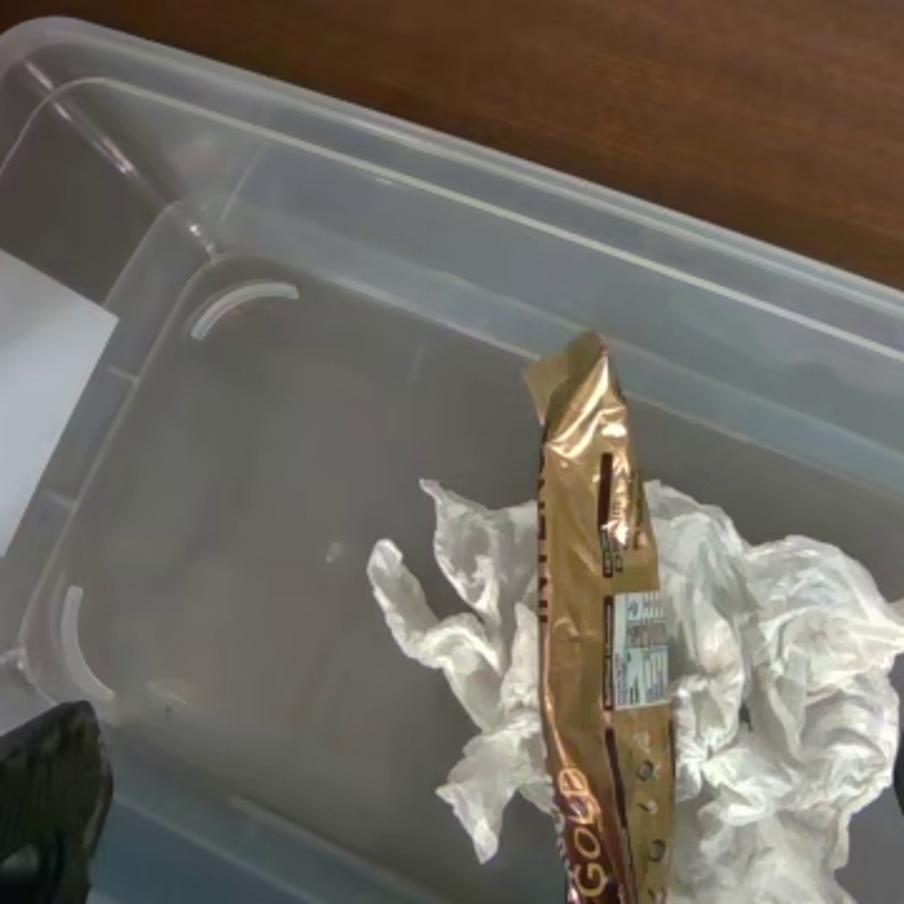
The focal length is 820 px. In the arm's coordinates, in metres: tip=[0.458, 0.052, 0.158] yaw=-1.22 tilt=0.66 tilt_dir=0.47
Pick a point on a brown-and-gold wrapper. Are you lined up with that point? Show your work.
Brown-and-gold wrapper: pixel (603, 626)
Going straight down, the gripper lands at: (544, 677)
Gap right in the picture ≈ 0.014 m
Gap up in the picture ≈ 0.013 m
Picture right, in the arm's axes = (cos(yaw), sin(yaw)) = (cos(-1.22), sin(-1.22)) = (0.344, -0.939)
Picture up, in the arm's axes = (-sin(yaw), cos(yaw)) = (0.939, 0.344)
Move = gap right × picture right + gap up × picture up = 0.014 × (0.344, -0.939) + 0.013 × (0.939, 0.344) = (0.017, -0.009) m
New position = tip + move = (0.458, 0.052) + (0.017, -0.009) = (0.475, 0.043) m
Length of the move = √(0.017² + (-0.009)²) = 0.019 m
Lined up (within 0.02 m)? 0.019 < 0.02, so yes
